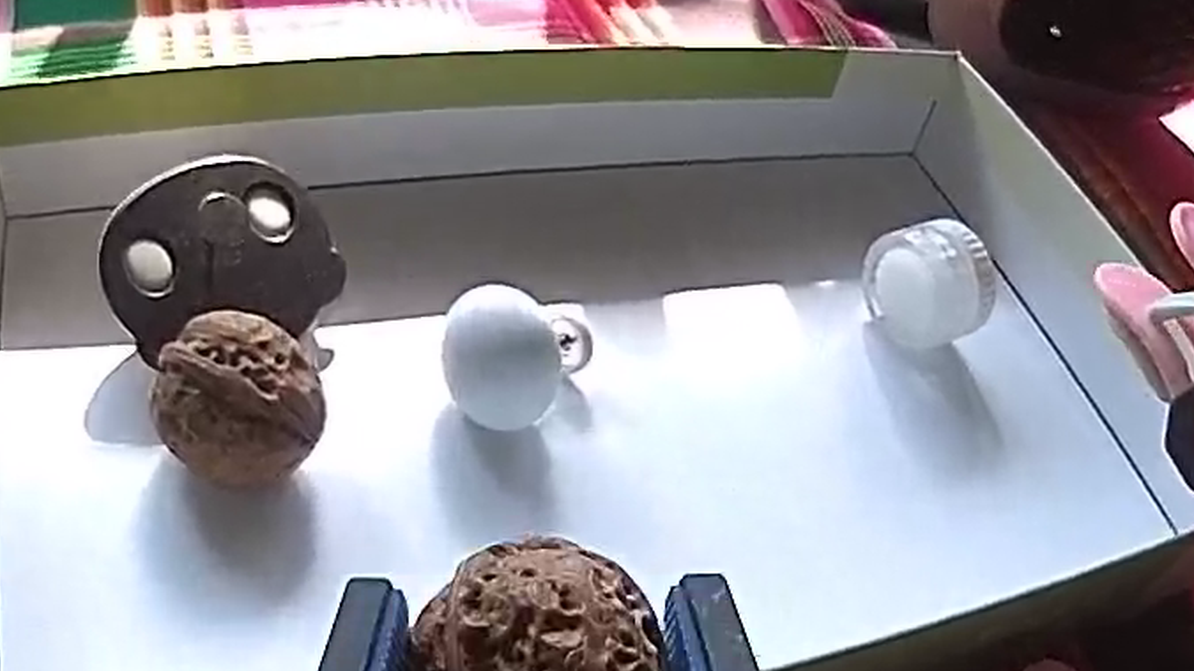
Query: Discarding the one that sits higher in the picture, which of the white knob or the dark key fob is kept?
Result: The white knob.
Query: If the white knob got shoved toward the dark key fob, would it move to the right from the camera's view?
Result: No.
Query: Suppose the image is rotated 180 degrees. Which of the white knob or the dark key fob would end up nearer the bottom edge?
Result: The dark key fob.
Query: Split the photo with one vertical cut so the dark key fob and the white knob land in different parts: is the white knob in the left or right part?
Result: Right.
